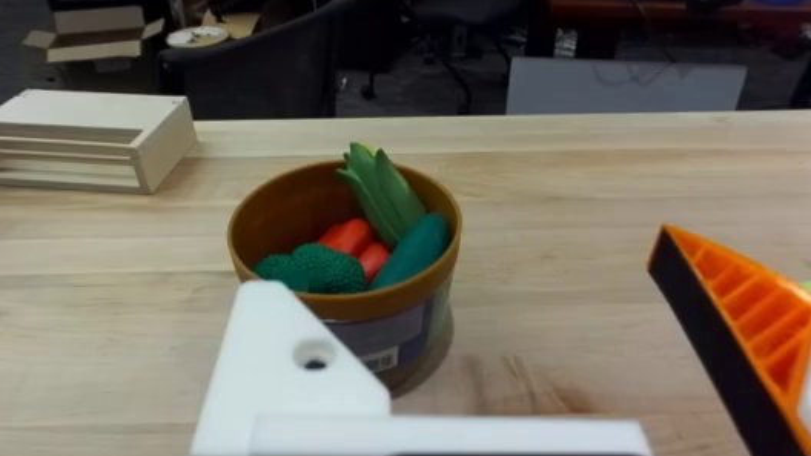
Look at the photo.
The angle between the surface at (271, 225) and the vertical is 6 degrees.
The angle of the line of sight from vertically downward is 53 degrees.
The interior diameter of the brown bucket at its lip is 13.0 cm.
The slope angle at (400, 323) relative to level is 86 degrees.
